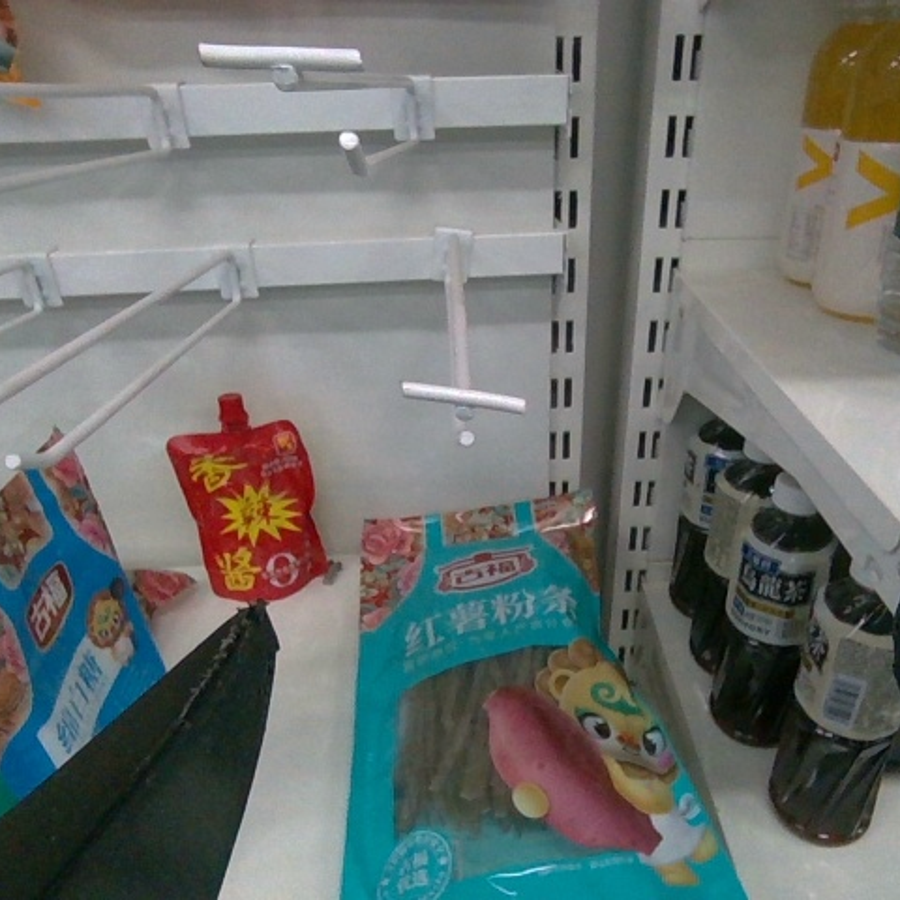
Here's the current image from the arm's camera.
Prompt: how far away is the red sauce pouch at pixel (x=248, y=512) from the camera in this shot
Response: 58cm

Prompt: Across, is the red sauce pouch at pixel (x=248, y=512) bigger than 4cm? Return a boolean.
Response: true

